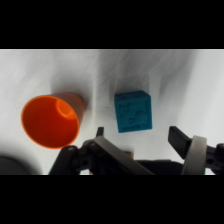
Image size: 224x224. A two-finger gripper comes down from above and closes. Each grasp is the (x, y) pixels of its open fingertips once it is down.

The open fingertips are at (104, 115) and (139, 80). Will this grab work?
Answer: No

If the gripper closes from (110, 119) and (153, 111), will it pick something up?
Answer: Yes

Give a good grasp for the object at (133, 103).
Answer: [[109, 112], [153, 106]]

